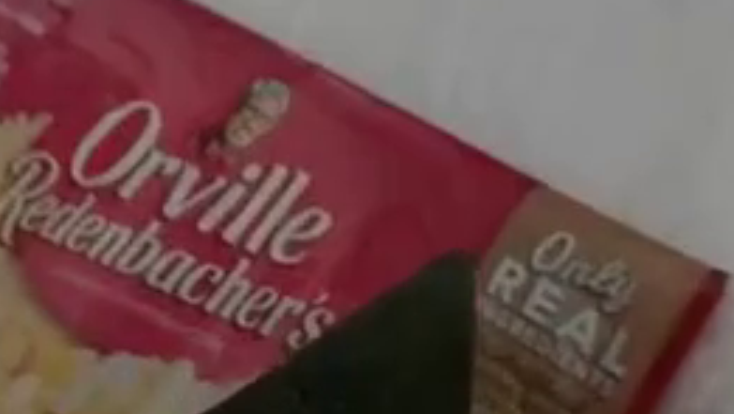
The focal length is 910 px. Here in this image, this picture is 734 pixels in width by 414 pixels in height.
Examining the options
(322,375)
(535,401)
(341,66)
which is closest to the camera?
(322,375)

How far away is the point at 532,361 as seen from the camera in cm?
12.0

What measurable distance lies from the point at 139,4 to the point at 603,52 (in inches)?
3.44

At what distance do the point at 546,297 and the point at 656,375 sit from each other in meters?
0.018

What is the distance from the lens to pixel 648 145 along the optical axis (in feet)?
0.452

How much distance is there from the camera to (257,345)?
13.4 cm

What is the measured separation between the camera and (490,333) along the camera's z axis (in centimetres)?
12.3

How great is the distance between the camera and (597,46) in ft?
0.492

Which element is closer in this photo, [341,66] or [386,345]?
[386,345]

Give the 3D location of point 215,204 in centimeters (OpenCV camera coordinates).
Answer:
(-2.3, -0.1, 14.9)

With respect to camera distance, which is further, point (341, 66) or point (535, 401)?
point (341, 66)

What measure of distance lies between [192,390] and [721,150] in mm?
84

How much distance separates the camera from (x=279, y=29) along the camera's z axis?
0.595 ft

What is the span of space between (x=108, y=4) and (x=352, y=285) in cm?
8.3

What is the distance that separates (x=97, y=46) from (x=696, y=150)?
109 mm

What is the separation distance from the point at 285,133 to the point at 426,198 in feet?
0.093

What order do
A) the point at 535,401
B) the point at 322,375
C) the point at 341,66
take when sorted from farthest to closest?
the point at 341,66 > the point at 535,401 > the point at 322,375

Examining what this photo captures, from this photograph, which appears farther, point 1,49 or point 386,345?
point 1,49

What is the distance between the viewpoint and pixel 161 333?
0.463 feet

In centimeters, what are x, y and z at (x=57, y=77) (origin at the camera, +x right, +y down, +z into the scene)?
(-5.4, -2.4, 17.7)

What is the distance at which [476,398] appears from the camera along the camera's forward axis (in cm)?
12.0

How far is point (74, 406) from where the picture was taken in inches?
5.55

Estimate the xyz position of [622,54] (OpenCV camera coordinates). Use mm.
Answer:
(43, -25, 147)
